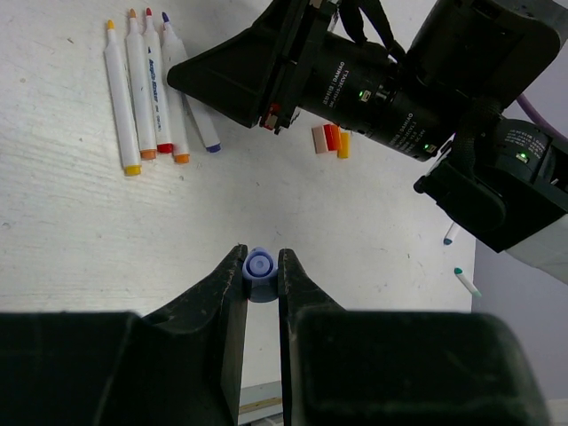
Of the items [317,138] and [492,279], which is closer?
[317,138]

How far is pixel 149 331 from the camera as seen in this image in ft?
0.137

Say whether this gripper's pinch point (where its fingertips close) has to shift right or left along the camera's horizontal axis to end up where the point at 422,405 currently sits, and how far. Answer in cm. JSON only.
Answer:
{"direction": "right", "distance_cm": 1.8}

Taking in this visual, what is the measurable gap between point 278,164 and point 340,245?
13.7 cm

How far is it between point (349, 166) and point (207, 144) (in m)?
0.205

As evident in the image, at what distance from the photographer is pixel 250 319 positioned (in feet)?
1.134

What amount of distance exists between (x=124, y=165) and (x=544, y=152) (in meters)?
0.287

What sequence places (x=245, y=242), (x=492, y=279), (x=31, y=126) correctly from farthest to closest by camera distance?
(x=492, y=279), (x=245, y=242), (x=31, y=126)

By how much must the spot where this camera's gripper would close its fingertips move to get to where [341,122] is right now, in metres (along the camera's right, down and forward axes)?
(0.052, -0.086, 0.104)

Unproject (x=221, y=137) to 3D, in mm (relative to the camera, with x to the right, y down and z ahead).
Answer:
(-51, -73, 320)

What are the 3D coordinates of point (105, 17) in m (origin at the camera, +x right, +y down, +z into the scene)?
(-0.127, -0.146, 0.253)

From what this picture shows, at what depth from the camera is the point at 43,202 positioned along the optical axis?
9.09 inches

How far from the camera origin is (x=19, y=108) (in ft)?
0.727

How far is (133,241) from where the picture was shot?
0.887 feet

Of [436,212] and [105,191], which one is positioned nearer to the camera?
[105,191]

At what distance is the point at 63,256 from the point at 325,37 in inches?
9.13

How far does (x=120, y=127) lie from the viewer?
259 mm

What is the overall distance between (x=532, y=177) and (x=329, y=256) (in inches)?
9.57

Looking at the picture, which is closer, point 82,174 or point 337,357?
point 337,357

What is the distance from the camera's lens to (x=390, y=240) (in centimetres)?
50.8

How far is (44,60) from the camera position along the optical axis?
230 millimetres

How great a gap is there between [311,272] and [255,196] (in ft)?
0.385

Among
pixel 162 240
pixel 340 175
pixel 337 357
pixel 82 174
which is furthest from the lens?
pixel 340 175

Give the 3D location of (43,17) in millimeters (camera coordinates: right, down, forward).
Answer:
(-155, -132, 228)

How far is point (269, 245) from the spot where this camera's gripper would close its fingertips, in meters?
0.211

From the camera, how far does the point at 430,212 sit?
1.929ft

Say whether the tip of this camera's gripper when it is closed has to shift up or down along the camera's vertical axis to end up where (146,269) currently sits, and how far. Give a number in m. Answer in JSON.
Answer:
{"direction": "down", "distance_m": 0.026}
